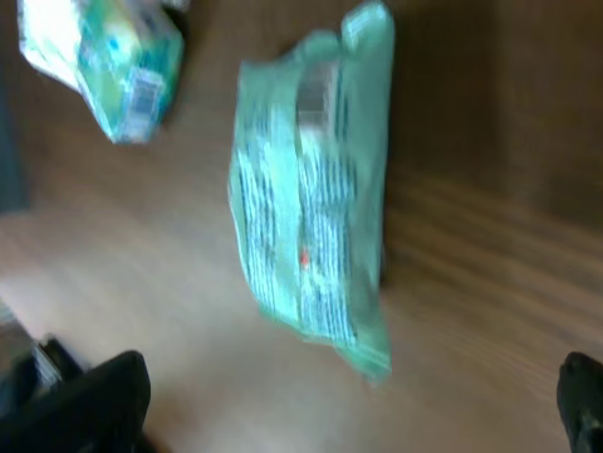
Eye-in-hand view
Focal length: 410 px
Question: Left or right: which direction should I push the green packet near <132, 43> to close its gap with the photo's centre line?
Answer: Right

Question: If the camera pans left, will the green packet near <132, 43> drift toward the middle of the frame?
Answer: Yes

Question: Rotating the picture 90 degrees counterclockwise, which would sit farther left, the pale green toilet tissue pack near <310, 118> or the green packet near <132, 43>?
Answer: The green packet

